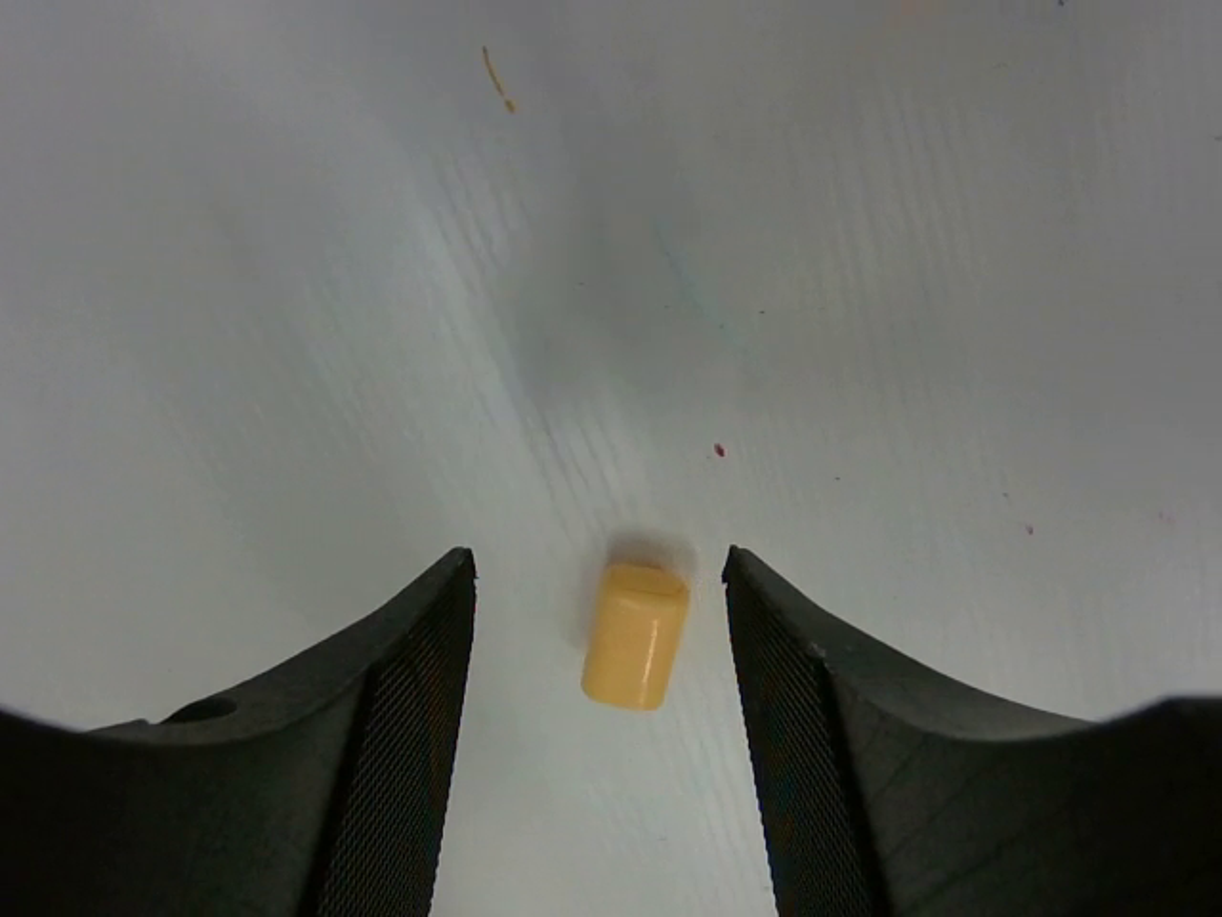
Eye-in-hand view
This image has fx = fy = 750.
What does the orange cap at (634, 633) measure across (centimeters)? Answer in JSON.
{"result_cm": 2.3}

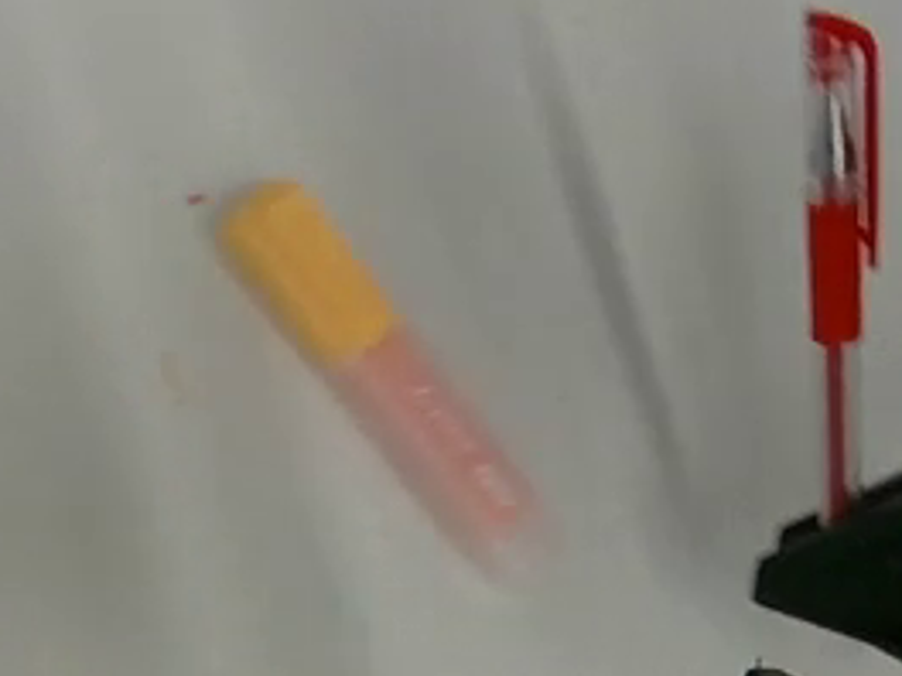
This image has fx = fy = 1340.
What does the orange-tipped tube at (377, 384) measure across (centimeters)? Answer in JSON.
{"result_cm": 2.3}

